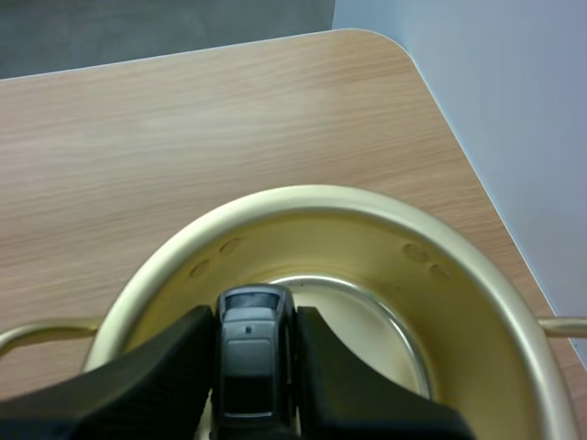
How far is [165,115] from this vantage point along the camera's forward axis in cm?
24.6

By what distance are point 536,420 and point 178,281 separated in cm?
13.4

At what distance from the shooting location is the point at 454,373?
0.162 m

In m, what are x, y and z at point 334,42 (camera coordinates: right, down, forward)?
(0.031, -0.147, 0.286)

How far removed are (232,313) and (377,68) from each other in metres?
0.240

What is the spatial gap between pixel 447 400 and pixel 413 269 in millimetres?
66

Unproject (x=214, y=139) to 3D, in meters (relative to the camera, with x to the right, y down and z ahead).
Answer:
(-0.055, -0.057, 0.241)

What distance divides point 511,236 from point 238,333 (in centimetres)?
19.6

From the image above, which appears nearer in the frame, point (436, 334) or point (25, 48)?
point (436, 334)

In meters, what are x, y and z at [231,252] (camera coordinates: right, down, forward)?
(-0.027, 0.012, 0.152)

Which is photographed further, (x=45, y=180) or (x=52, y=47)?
(x=52, y=47)

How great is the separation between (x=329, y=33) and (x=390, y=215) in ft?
0.696

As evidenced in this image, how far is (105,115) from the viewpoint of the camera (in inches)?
9.55

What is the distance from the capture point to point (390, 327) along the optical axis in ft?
0.622

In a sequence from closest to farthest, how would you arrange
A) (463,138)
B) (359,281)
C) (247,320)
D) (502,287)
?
1. (247,320)
2. (502,287)
3. (359,281)
4. (463,138)

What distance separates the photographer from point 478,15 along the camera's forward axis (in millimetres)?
207

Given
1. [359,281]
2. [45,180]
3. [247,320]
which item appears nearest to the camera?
[247,320]

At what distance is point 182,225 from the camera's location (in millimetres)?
214

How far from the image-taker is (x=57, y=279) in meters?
0.197

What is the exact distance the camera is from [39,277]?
19.6cm

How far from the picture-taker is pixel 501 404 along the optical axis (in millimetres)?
134

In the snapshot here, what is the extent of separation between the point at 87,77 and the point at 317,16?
1.411 metres
